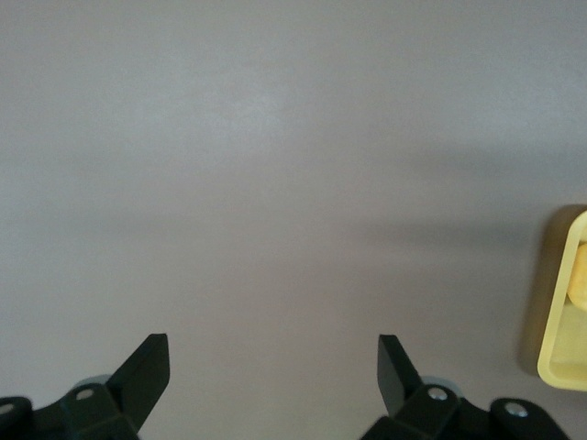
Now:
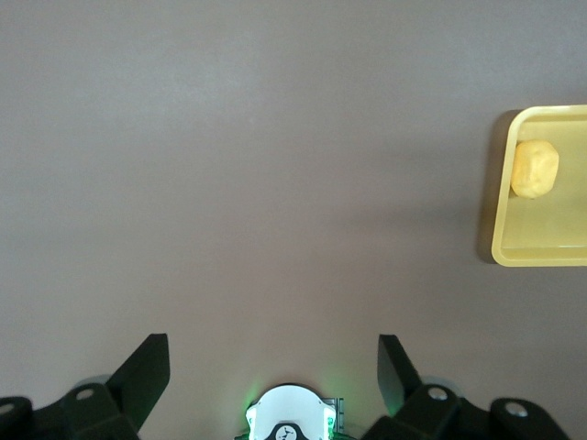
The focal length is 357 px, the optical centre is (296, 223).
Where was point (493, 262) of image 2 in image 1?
[537, 376]
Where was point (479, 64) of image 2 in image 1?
[537, 146]
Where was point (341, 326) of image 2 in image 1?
[346, 423]
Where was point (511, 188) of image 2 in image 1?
[567, 296]
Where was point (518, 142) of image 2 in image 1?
[581, 242]
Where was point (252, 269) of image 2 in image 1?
[251, 347]
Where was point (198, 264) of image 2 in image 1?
[192, 334]
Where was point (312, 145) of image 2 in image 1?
[328, 220]
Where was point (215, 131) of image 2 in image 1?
[220, 195]
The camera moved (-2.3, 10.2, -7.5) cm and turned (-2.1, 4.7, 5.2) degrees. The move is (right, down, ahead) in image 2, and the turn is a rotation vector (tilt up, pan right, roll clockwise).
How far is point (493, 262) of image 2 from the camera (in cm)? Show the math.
In image 1: (537, 376)
Lens distortion: small
With the camera's turn undone = (537, 376) rotated by (2.1, -4.7, -5.2) degrees = (505, 334)
Shift in y = 334 - 262 = 72 px
Pixels from centre = 334 - 223 = 111 px
Depth = (focal length * move down - pixels from centre * move ahead) / shift = (357 * 10.2 - 111 * (-7.5)) / 72 = (3641.4 - (-832.5)) / 72 = 4473.9 / 72 = 62.1 cm
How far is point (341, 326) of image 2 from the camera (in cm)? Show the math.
In image 1: (346, 423)
Lens distortion: small
With the camera's turn undone = (346, 423) rotated by (2.1, -4.7, -5.2) degrees = (333, 400)
Shift in y = 400 - 326 = 74 px
Pixels from centre = 400 - 223 = 177 px
Depth = (focal length * move down - pixels from centre * move ahead) / shift = (357 * 10.2 - 177 * (-7.5)) / 74 = (3641.4 - (-1327.5)) / 74 = 4968.9 / 74 = 67.1 cm
